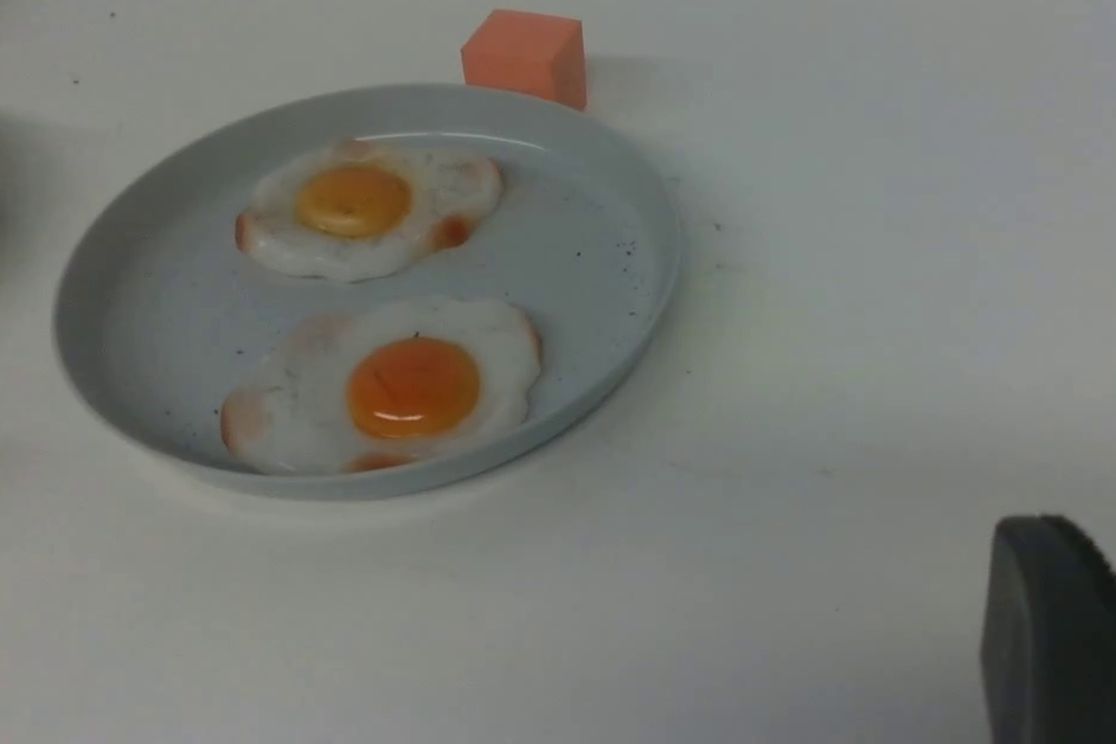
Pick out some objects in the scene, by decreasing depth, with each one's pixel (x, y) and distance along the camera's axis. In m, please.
- orange block: [542, 56], 0.385 m
- fried egg: [350, 211], 0.359 m
- gray plate: [158, 315], 0.333 m
- fried egg: [399, 383], 0.300 m

